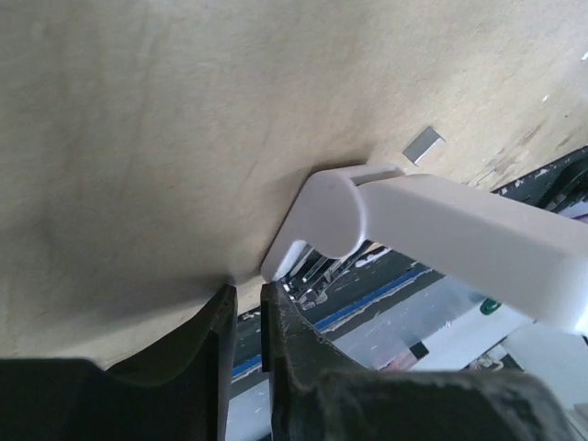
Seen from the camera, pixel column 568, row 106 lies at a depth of 210 mm.
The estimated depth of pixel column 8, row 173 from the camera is 65 mm.
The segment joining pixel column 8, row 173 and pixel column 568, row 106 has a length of 245 mm.
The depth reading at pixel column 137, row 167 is 80 mm.
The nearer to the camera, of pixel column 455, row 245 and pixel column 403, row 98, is pixel column 455, row 245.
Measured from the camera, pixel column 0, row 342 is 97 mm away.
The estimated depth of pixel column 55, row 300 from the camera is 97 mm.
